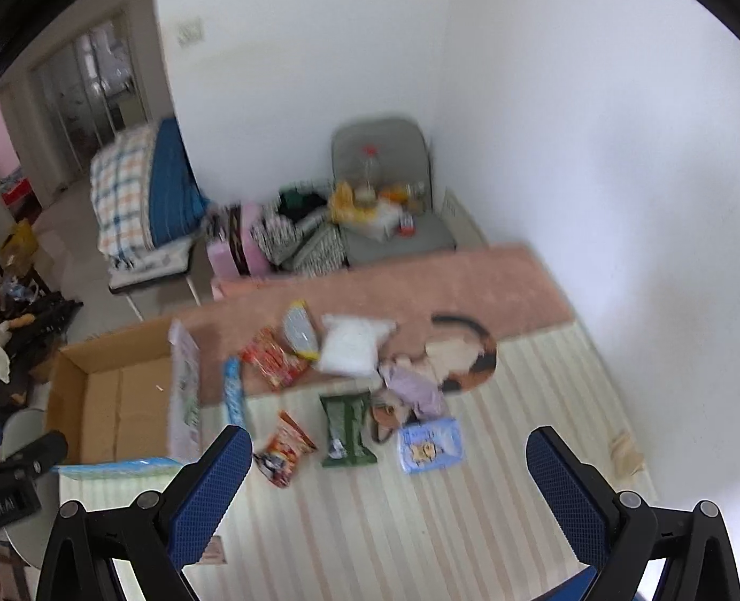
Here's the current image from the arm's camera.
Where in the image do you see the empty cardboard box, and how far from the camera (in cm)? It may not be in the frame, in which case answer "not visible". (x=114, y=399), 51 centimeters
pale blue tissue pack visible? yep
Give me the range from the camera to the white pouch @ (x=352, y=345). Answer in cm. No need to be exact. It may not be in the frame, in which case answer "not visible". 54 centimeters
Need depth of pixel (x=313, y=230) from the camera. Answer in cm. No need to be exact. 125 centimeters
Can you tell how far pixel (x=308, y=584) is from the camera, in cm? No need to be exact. 34 centimeters
